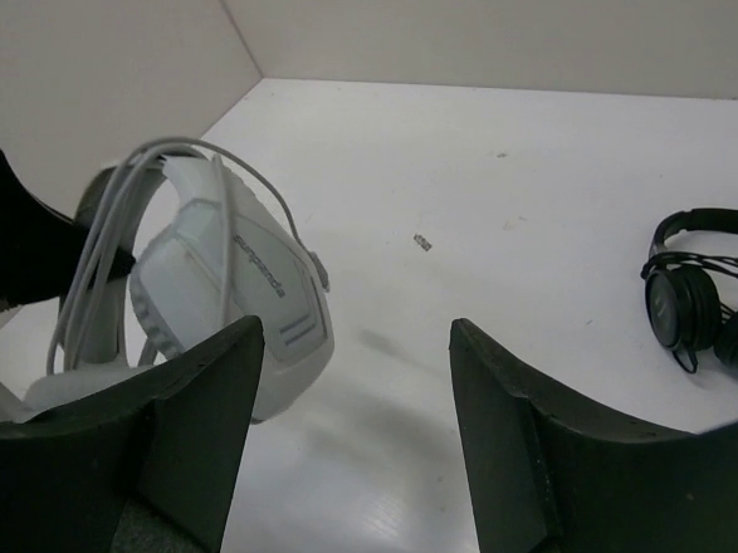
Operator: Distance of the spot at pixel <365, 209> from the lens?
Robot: 64.5 cm
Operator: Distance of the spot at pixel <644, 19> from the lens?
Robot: 54.9 cm
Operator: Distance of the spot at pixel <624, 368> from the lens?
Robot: 41.4 cm
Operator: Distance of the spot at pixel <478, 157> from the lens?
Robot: 64.0 cm
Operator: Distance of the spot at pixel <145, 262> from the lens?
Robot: 23.2 cm
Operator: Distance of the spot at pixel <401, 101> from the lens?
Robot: 78.2 cm
